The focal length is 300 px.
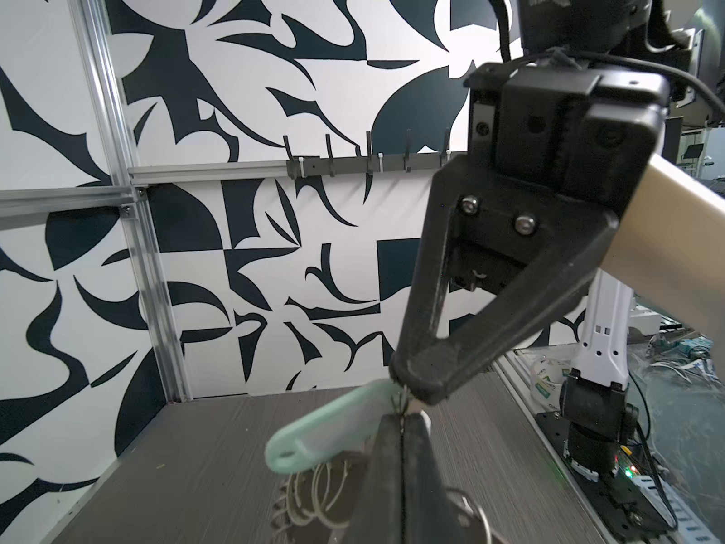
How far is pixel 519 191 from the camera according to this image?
0.102 m

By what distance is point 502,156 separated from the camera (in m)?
0.108

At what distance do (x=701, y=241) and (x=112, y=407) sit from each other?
2.615ft

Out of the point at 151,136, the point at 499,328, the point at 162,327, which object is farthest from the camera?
the point at 162,327

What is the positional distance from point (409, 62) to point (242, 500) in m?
0.747

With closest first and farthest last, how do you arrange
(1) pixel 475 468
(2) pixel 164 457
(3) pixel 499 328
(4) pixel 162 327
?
(3) pixel 499 328
(1) pixel 475 468
(2) pixel 164 457
(4) pixel 162 327

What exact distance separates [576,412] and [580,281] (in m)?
0.414

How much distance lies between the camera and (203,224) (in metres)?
0.671

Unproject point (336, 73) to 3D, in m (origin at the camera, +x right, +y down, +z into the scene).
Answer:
(-0.046, -0.361, 0.587)

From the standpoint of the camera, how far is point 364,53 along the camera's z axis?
0.576 meters

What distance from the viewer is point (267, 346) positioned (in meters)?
0.740

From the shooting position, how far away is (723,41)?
404mm

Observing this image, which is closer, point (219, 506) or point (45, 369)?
point (219, 506)

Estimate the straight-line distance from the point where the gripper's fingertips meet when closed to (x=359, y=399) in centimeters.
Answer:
1.8

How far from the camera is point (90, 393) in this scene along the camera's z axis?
1.885ft

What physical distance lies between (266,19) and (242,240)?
39.3 cm

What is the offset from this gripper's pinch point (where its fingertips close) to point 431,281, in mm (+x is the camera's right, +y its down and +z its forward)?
(12, -44, 3)

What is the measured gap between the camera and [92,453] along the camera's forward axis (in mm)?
571

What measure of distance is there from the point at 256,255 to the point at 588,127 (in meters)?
0.670

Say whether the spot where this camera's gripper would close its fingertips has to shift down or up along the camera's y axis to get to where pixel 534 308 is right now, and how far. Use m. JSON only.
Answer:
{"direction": "up", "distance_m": 0.037}

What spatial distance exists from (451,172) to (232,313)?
69.5cm

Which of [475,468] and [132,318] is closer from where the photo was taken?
[475,468]

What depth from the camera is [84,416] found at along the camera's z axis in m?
0.564

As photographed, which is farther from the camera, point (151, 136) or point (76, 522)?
point (151, 136)

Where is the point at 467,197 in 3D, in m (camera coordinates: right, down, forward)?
(0.040, -0.026, 0.108)

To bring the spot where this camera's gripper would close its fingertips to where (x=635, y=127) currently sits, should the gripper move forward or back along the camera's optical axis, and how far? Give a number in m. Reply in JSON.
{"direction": "back", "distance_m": 0.022}

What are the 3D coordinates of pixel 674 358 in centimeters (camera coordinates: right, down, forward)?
(71.3, 18.6, 61.8)
